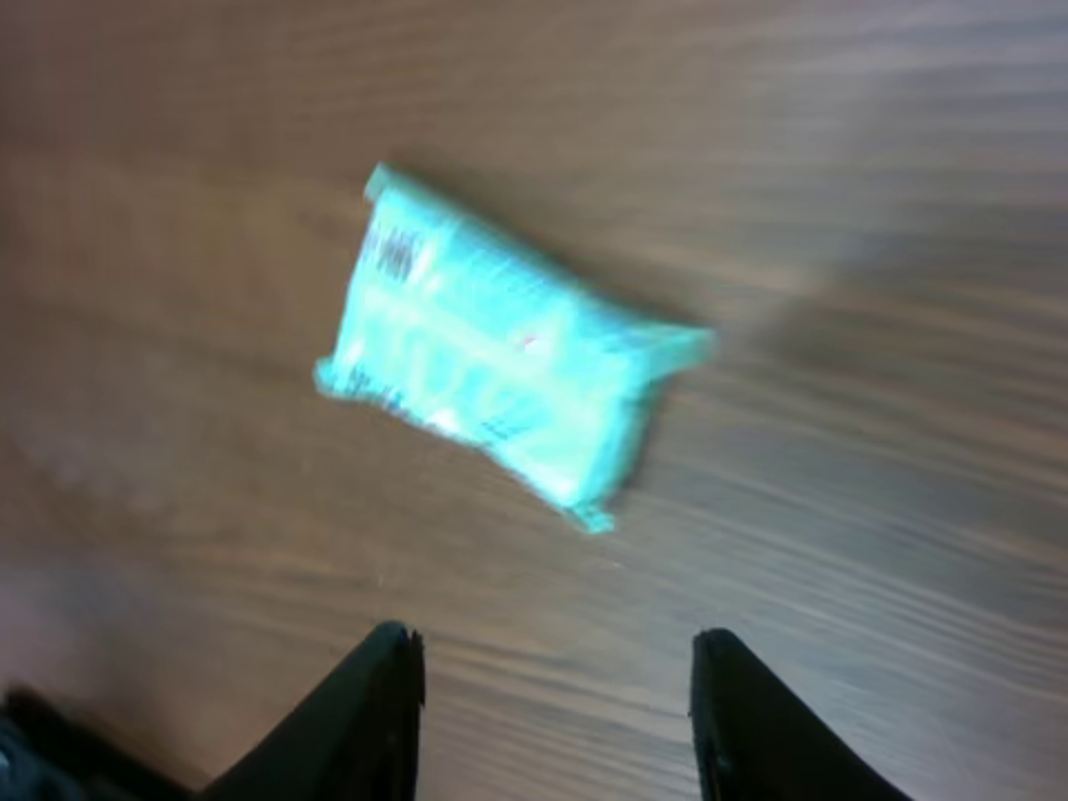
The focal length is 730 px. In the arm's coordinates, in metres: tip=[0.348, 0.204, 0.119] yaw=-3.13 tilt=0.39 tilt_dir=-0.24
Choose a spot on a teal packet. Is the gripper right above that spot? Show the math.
Teal packet: at (486, 345)
Where the gripper would land: (741, 384)
Error right in the picture ≈ -0.072 m
Error up in the picture ≈ 0.008 m
Picture right, in the arm's axes = (cos(yaw), sin(yaw)) = (cos(-3.13), sin(-3.13)) = (-1.000, -0.012)
Picture up, in the arm's axes = (-sin(yaw), cos(yaw)) = (0.012, -1.000)
Move = error right · picture right + error up · picture up = -0.072 · (-1.000, -0.012) + 0.008 · (0.012, -1.000) = (0.072, -0.007) m
New position = tip + move = (0.348, 0.204) + (0.072, -0.007) = (0.420, 0.197) m
Length of the move = √(0.072² + (-0.007)²) = 0.072 m
Lined up (within 0.02 m)? 0.072 ≥ 0.02, so no
